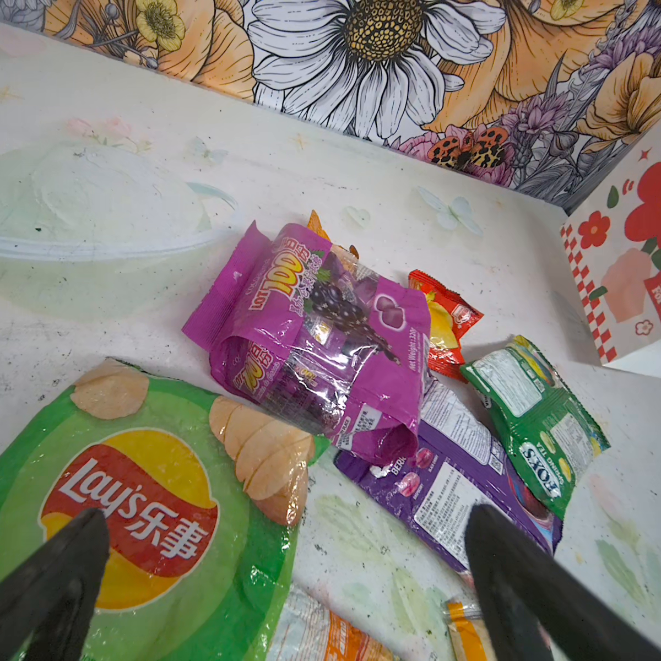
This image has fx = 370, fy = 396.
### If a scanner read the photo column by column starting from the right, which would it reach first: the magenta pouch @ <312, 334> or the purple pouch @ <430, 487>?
the purple pouch

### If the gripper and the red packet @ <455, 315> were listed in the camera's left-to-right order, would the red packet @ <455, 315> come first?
no

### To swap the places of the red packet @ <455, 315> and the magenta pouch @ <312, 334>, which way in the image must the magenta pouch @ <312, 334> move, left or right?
right

